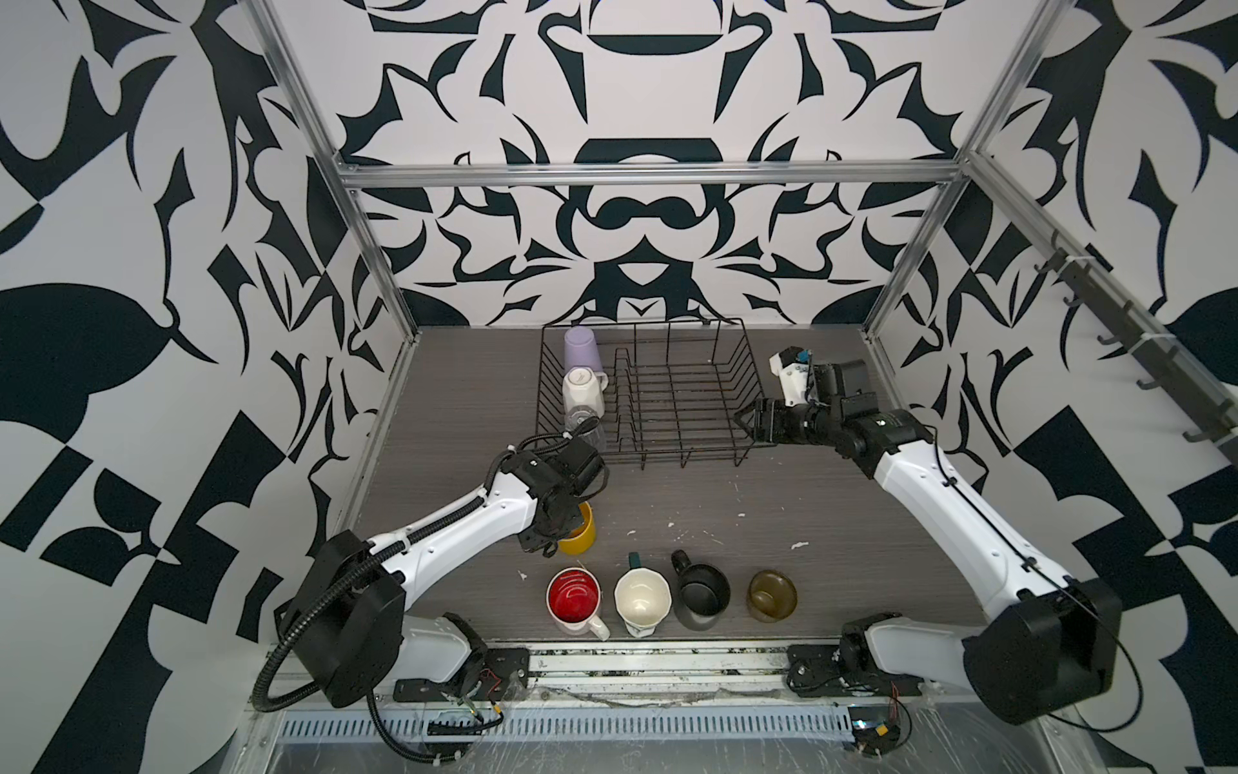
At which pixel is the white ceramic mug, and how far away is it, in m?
(580, 385), 0.951 m
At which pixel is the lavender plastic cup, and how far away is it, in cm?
(581, 343), 99.5 cm
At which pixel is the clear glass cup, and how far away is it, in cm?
(574, 415), 93.9 cm
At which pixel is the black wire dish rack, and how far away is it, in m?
(676, 391), 1.080 m
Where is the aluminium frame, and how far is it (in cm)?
(952, 173), 94.6 cm
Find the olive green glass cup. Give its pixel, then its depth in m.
(772, 593), 0.822 m
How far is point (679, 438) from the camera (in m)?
1.007
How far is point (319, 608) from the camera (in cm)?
38.5
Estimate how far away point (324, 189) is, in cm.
95.1
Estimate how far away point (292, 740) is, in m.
0.706
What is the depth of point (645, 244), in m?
1.107
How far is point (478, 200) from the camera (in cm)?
102.1
